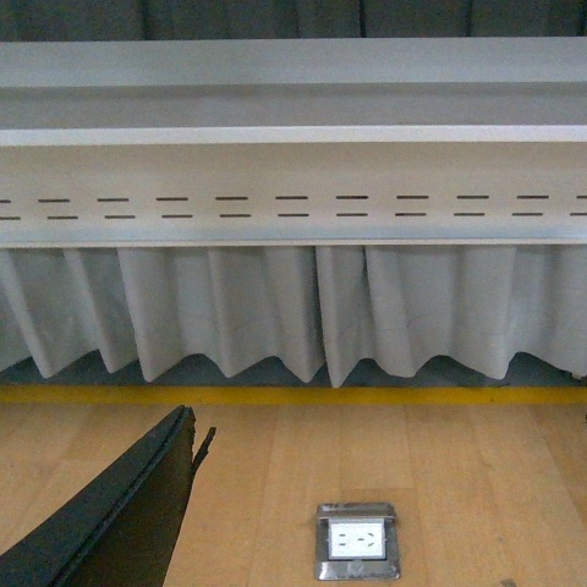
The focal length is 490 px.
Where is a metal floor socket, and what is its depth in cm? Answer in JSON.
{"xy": [363, 559], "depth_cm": 66.5}
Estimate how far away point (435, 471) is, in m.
0.803
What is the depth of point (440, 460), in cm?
82.3
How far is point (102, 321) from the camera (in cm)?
90.1
